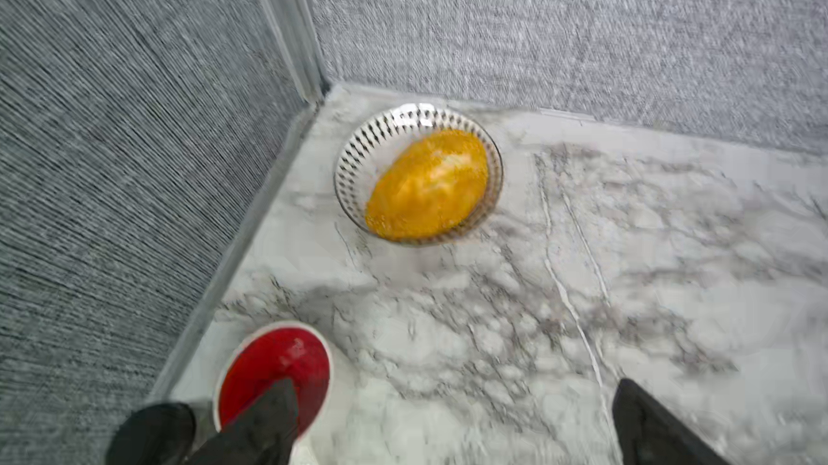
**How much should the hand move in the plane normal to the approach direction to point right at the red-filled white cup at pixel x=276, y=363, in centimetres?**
13.6 cm left, 12.8 cm down

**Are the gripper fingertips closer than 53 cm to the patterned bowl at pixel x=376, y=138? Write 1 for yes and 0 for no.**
1

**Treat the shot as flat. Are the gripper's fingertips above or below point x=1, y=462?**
above

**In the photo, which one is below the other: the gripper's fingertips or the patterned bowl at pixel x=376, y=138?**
the gripper's fingertips

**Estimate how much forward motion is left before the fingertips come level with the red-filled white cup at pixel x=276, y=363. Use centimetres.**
11.6 cm

